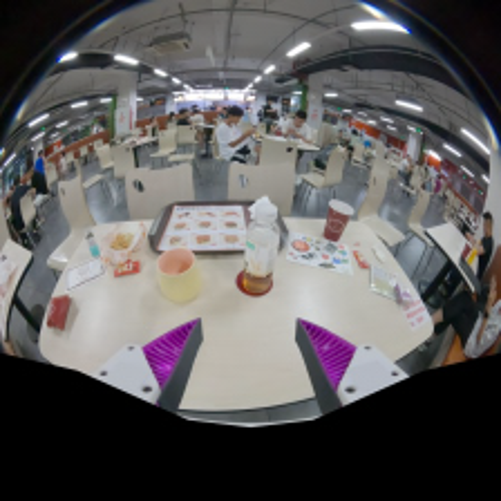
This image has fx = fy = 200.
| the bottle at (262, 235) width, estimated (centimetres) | 6 |
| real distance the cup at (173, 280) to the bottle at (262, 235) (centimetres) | 20 |
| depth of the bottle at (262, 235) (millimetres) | 350 |
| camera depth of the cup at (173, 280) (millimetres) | 365 |
